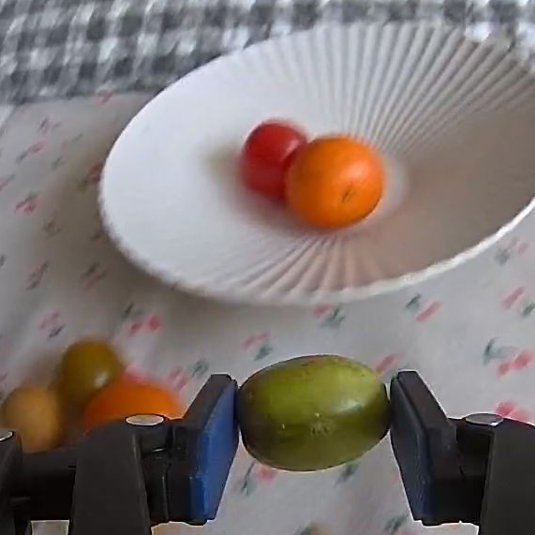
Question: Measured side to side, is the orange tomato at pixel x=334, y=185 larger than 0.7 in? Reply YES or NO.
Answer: YES

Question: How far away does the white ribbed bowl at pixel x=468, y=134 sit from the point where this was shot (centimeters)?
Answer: 33.2 cm

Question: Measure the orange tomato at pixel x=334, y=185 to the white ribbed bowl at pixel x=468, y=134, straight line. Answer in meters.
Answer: 0.078 m

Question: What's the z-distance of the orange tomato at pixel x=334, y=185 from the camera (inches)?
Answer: 11.8 in

